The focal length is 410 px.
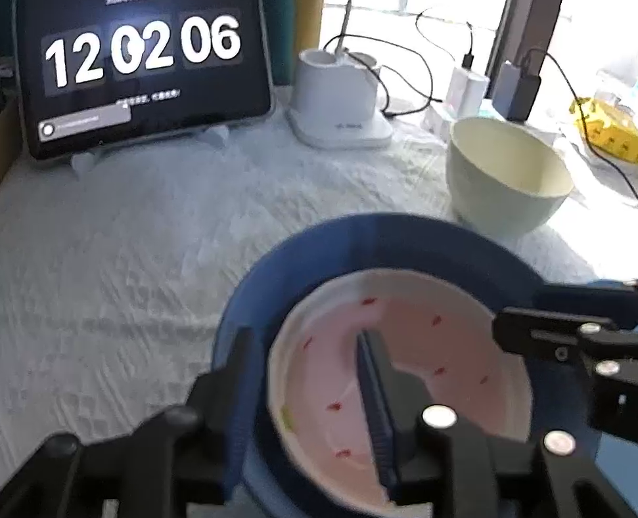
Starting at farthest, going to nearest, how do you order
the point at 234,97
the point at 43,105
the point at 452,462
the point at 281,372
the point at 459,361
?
the point at 234,97, the point at 43,105, the point at 459,361, the point at 281,372, the point at 452,462

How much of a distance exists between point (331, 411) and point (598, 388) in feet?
0.417

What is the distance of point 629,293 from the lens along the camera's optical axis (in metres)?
0.130

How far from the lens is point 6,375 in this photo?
0.183 meters

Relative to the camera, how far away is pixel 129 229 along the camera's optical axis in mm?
277

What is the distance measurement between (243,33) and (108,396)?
338mm

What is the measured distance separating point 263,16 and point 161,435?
0.393m

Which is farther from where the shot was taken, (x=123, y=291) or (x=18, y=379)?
(x=123, y=291)

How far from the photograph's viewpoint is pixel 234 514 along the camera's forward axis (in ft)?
0.537

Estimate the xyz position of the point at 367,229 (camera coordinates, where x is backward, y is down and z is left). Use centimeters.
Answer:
(-19.8, -1.5, -2.4)

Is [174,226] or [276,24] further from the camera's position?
[276,24]

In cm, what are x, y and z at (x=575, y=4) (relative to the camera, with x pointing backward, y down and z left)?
(-155.4, -137.8, -144.8)

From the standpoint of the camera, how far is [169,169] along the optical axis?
33.0 cm

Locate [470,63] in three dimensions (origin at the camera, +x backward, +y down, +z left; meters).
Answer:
(-0.385, -0.214, -0.169)

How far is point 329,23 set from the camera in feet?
5.668

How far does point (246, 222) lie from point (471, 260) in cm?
16.9

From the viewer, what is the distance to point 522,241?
12.89 inches

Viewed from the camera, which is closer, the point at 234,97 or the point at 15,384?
the point at 15,384

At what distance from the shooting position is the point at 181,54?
32.6 cm

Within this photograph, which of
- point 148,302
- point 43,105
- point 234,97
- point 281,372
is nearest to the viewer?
point 281,372

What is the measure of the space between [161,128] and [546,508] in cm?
38.0

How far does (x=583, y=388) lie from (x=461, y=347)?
0.102m

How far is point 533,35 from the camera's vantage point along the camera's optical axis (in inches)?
19.38
